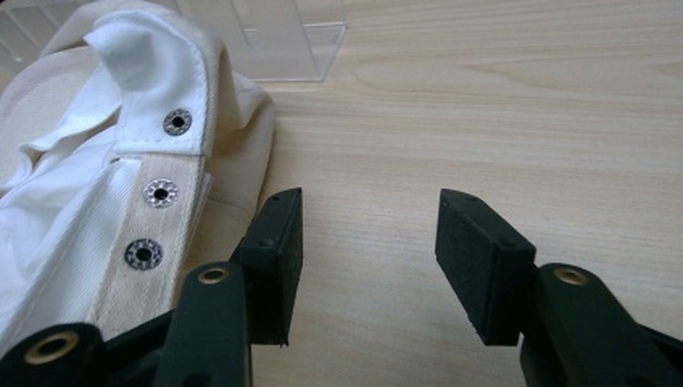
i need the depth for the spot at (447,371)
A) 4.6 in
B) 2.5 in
A
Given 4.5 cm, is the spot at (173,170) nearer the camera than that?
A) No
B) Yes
A
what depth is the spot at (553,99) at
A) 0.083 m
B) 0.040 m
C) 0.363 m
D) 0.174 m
D
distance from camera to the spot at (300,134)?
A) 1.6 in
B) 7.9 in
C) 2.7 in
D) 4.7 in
B
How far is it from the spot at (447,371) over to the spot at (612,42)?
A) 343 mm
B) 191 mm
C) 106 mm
B
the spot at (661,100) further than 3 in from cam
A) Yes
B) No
A
